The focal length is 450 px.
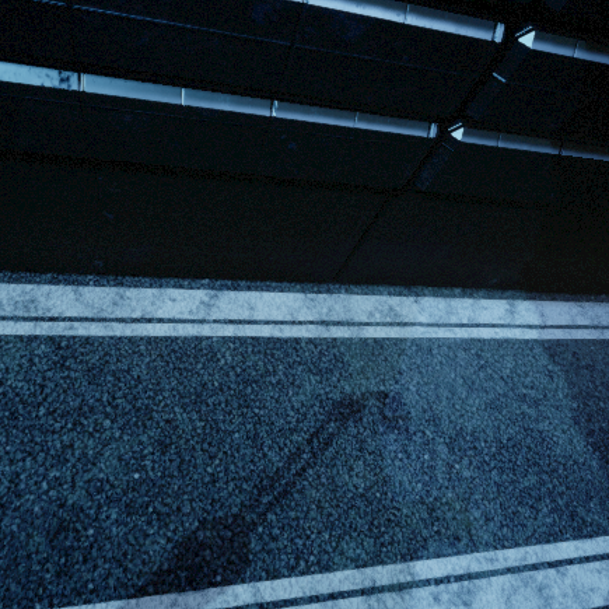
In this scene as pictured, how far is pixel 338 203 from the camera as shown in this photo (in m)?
5.20

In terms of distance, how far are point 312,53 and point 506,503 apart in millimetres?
5765

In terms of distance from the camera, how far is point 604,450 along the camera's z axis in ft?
22.7

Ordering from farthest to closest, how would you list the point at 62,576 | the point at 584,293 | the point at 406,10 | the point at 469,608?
1. the point at 584,293
2. the point at 469,608
3. the point at 62,576
4. the point at 406,10

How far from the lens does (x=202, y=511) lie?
4.88 m

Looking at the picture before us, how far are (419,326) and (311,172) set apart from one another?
3501 millimetres

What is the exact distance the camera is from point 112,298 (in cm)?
570

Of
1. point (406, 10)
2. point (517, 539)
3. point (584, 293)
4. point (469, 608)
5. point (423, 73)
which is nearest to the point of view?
point (406, 10)

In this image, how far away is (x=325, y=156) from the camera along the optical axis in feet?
13.9

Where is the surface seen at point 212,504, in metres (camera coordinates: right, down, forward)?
(-1.04, 2.21, 4.94)

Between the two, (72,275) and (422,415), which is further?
(422,415)

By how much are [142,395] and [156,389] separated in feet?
0.57

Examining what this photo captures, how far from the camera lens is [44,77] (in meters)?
3.14

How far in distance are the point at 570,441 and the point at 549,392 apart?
0.72m

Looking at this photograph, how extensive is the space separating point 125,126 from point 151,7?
1.02 metres

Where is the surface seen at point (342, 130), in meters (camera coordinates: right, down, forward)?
(0.32, -1.55, 3.99)

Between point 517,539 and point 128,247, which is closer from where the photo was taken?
point 128,247

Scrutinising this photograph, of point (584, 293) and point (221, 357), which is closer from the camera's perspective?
point (221, 357)

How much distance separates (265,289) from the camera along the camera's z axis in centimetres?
649

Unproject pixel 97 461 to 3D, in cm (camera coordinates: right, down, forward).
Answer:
(-228, 172, 478)

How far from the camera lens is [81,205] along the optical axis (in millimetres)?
4583

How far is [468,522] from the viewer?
576 cm

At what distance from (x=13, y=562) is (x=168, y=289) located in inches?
134
